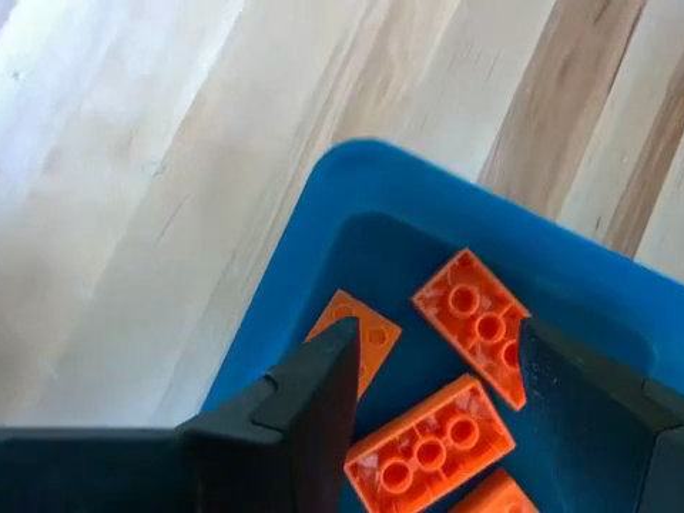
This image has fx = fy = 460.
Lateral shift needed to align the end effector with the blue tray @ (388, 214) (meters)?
left: 0.02 m
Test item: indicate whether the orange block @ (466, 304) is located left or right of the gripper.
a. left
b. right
b. right
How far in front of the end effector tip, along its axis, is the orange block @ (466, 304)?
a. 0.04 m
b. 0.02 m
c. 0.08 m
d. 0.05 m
c. 0.08 m
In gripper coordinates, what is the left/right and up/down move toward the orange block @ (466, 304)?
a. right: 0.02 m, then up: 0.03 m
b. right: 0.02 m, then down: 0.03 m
b. right: 0.02 m, then down: 0.03 m
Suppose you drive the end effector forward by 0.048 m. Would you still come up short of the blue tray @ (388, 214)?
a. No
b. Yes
b. Yes
